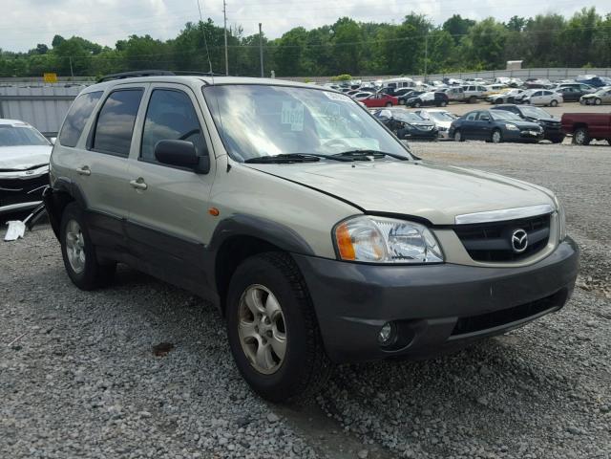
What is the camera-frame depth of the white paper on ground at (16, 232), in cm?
835.2
